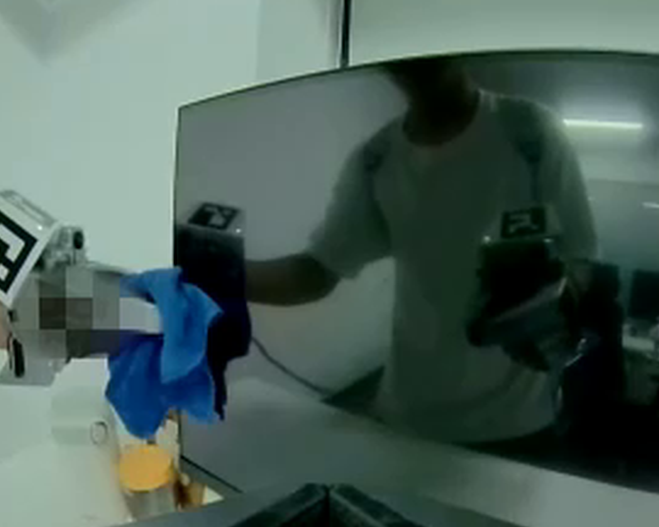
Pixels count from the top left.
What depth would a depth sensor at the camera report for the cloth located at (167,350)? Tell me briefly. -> The cloth located at (167,350) sits about 27.9 centimetres away.
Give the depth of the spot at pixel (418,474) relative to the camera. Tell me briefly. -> About 21.6 centimetres from the camera.
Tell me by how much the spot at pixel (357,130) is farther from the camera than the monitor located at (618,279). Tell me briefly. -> Just about 6.9 centimetres.
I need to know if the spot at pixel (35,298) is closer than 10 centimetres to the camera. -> No
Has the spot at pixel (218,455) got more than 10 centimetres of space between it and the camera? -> Yes
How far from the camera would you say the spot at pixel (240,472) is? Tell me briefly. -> Maybe 30.1 centimetres.
